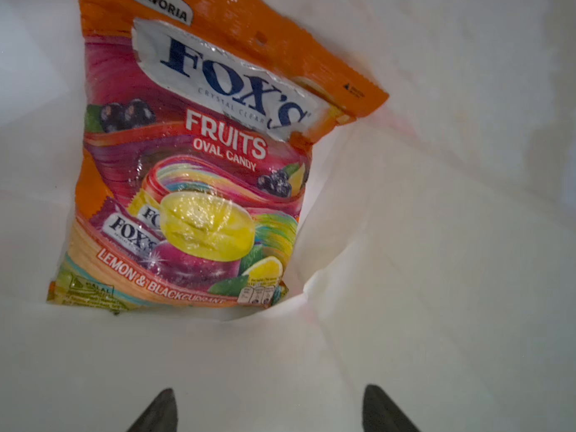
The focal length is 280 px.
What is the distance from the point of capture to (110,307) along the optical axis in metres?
0.147

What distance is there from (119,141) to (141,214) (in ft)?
0.120

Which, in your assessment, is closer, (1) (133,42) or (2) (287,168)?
(1) (133,42)

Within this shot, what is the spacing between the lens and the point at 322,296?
22.4cm

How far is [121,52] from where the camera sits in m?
0.138

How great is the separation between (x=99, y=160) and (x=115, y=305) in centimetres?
7.4

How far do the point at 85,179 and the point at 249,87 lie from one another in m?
0.100

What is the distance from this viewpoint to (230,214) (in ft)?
0.552

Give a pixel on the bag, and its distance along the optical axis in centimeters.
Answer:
(192,163), 15.8 centimeters

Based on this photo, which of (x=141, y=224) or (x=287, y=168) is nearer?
(x=141, y=224)

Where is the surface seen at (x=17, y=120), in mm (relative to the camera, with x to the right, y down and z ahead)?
(-161, -53, 159)

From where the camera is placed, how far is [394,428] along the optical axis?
0.070 m

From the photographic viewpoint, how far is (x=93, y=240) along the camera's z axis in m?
0.145

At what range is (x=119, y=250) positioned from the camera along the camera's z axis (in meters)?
0.148

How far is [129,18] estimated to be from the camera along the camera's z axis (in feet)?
0.435

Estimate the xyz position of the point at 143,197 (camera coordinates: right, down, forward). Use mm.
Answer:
(-80, -9, 149)

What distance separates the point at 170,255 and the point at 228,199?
45 millimetres

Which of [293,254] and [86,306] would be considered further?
[293,254]
